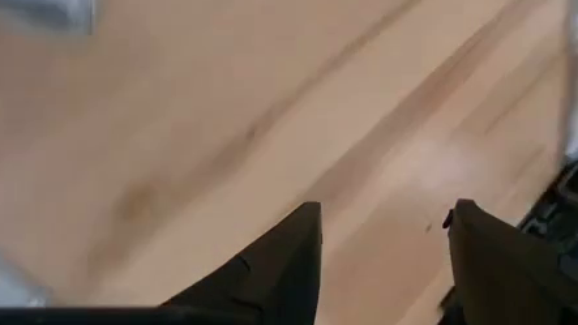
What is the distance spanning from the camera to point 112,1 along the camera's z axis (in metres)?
0.15

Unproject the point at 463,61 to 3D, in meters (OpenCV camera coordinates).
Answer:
(0.109, -0.063, 0.251)

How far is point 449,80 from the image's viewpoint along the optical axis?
9.81 inches

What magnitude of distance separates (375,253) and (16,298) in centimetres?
17.9

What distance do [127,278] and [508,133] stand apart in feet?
0.87

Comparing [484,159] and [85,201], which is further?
[484,159]

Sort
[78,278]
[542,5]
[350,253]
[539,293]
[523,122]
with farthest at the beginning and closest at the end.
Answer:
[523,122] → [542,5] → [350,253] → [78,278] → [539,293]

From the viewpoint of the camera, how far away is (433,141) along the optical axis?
258mm

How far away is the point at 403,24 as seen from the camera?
218 mm

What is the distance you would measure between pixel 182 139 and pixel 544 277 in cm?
14.6

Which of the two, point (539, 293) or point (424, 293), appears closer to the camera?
point (539, 293)

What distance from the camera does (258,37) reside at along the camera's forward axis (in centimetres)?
18.1

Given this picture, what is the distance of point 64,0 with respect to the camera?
145 millimetres

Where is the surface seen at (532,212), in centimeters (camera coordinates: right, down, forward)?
(21.7, 4.4, 35.2)

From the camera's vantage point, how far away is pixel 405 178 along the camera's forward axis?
0.25 meters

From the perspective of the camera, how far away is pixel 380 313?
0.28 metres

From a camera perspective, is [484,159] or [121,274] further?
[484,159]

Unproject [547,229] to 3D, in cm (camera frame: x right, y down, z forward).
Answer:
(22.4, 5.8, 34.3)

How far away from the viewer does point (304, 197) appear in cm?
21.9

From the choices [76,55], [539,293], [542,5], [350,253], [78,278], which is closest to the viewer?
[539,293]

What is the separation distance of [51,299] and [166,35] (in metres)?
0.11

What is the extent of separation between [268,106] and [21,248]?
0.348ft

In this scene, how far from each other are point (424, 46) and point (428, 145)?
0.06 metres
